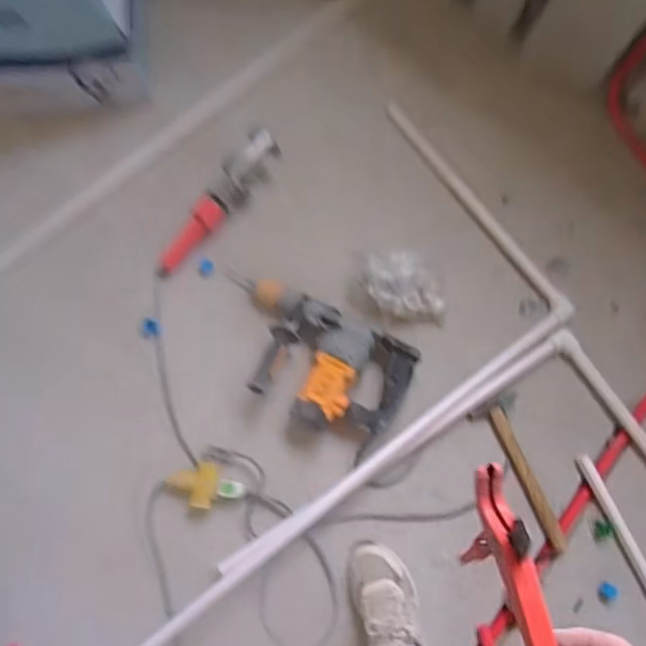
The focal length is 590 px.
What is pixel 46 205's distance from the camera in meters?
1.372

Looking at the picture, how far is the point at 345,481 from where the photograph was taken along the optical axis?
45.24 inches

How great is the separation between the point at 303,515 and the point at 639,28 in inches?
45.29

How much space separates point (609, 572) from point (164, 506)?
868 mm

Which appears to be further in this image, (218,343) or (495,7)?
(495,7)

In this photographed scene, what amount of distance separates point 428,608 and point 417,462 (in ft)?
0.871

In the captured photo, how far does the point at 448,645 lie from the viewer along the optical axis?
3.574 ft

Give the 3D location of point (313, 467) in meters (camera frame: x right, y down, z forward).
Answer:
(-0.018, 0.283, 1.166)

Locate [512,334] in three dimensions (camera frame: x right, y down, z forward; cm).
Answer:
(39.3, 2.4, 123.5)

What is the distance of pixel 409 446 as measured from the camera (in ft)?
3.865

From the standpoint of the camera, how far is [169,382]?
1199 mm

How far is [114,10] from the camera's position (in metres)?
1.080

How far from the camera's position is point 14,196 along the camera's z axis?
1.355 metres

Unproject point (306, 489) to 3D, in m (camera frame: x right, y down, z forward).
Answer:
(-0.033, 0.326, 1.163)

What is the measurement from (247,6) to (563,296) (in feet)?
3.570

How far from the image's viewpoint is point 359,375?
1.169 m

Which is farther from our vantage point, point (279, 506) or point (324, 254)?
point (324, 254)

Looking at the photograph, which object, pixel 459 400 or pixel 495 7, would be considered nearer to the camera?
pixel 459 400

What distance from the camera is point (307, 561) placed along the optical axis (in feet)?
3.701

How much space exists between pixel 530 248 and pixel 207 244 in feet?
2.273

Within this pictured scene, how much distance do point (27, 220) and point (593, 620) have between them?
1446 millimetres
